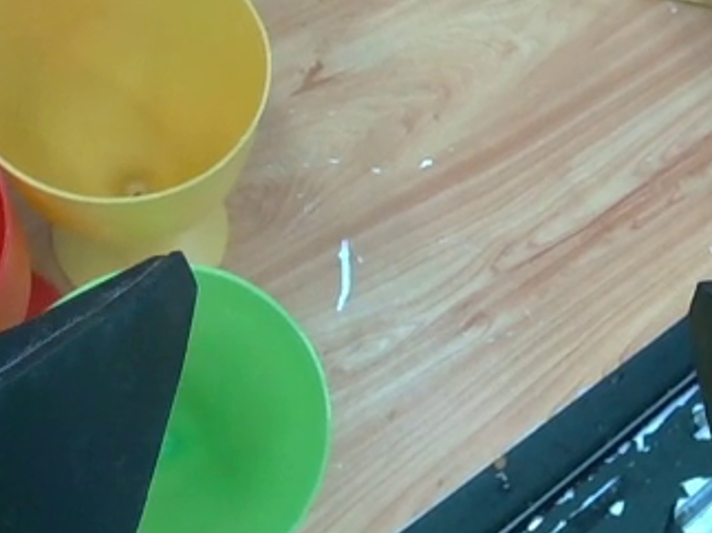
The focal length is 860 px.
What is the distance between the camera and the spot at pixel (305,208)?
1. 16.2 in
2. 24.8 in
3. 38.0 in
1
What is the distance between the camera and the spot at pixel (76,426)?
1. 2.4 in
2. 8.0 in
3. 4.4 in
3
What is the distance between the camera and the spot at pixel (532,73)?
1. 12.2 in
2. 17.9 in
2
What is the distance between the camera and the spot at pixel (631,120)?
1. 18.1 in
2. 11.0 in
1
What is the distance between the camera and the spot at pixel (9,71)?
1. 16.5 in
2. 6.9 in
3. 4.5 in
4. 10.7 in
4
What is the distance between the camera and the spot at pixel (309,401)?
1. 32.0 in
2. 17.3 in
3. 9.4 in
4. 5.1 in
3
